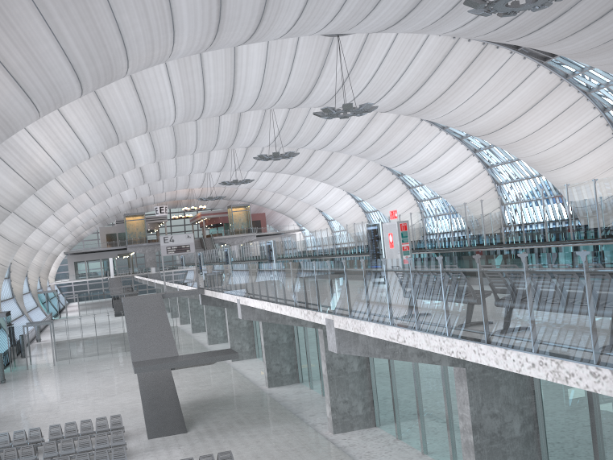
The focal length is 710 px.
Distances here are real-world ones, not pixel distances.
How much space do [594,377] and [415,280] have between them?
12.5 ft

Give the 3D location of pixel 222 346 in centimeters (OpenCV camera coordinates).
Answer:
(-607, 841, 5169)

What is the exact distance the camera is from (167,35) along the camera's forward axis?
29.4 meters

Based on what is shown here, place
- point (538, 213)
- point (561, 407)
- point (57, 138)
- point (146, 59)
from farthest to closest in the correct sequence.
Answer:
point (57, 138)
point (146, 59)
point (538, 213)
point (561, 407)

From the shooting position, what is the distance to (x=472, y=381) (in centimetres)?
1478

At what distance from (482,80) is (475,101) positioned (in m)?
2.45

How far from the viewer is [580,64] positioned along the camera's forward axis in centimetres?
4782

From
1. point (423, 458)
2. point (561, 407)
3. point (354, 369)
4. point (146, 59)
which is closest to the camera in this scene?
point (561, 407)

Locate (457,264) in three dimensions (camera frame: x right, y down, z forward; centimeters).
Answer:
(188, 43, 890)

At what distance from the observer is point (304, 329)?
32531 mm

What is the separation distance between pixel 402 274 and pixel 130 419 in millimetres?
22230

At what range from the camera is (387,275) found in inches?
438

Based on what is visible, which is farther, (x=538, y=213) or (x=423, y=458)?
(x=423, y=458)

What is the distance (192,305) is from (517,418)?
164 feet

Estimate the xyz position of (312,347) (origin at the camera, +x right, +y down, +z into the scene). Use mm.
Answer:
(288, 5224, 31632)

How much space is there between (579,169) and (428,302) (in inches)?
1993

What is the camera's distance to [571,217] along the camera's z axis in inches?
649

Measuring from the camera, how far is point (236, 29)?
103ft

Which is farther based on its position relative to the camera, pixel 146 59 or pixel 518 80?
pixel 518 80

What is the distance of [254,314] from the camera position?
77.9ft

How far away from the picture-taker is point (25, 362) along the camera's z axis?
49057 millimetres

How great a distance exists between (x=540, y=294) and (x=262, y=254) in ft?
137

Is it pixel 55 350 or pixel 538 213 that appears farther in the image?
pixel 55 350
